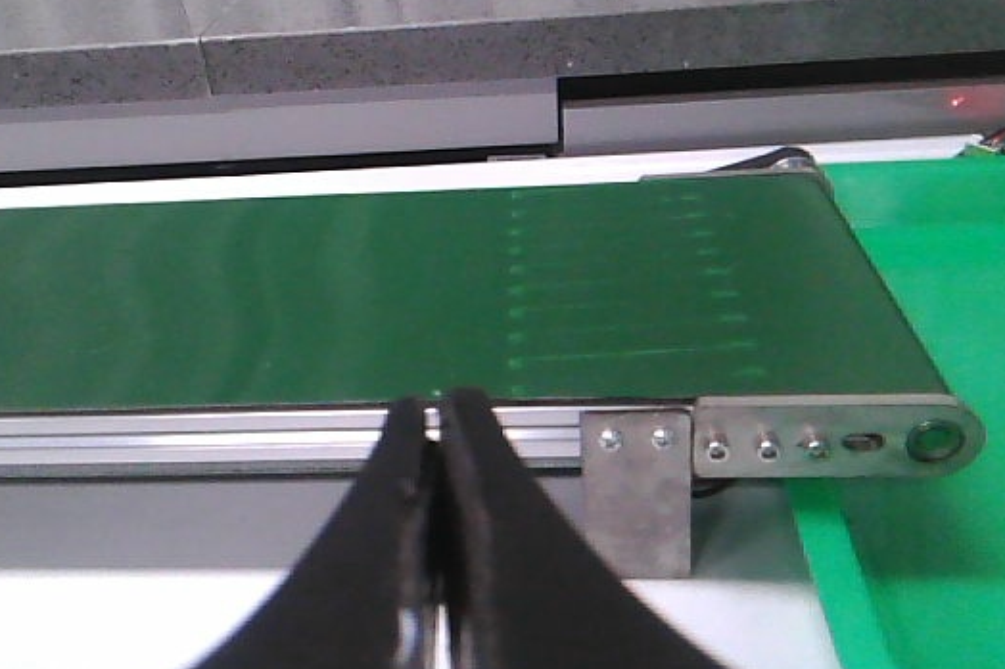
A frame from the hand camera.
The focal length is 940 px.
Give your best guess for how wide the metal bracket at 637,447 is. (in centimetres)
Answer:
Approximately 3.2 centimeters
